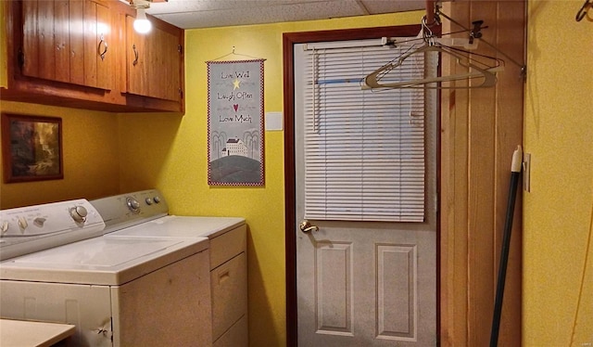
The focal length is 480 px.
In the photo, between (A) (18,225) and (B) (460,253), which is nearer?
(B) (460,253)

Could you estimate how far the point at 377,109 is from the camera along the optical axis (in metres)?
2.82

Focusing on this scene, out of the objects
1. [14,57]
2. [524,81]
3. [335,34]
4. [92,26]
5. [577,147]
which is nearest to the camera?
[577,147]

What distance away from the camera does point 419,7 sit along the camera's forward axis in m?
2.67

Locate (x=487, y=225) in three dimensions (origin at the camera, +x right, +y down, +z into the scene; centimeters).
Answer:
(65, 18, 162)

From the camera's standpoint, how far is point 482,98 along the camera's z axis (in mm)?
1601

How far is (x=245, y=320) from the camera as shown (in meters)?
3.01

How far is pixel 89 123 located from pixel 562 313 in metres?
2.69

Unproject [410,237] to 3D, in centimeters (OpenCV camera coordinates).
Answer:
(67, 38, 281)

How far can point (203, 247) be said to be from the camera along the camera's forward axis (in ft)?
7.77

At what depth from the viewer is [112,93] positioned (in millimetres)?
2439

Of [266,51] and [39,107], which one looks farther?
[266,51]

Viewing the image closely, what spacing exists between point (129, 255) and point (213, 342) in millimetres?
825

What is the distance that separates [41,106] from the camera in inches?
99.2

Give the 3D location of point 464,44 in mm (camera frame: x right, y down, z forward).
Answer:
(484, -372, 1383)

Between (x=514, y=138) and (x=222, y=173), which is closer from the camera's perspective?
(x=514, y=138)

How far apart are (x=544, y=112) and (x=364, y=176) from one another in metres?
1.59

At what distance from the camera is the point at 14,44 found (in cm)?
183

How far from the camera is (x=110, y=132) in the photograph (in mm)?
3150

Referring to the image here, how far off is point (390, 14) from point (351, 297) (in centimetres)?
168

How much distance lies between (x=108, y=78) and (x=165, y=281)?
3.53 feet

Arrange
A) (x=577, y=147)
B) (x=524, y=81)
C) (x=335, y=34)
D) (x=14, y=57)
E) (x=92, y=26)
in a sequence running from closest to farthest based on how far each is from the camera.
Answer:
1. (x=577, y=147)
2. (x=524, y=81)
3. (x=14, y=57)
4. (x=92, y=26)
5. (x=335, y=34)

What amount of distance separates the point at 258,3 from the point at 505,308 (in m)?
1.88
